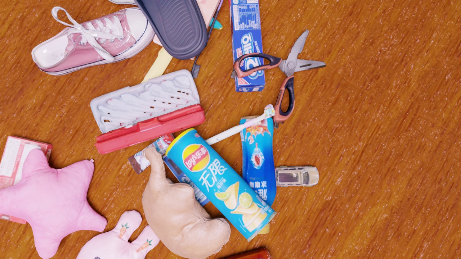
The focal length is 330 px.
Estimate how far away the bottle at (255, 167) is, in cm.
62.5
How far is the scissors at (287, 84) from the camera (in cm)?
62.3
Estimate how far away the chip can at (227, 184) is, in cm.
57.9
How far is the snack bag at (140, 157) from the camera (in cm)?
63.5
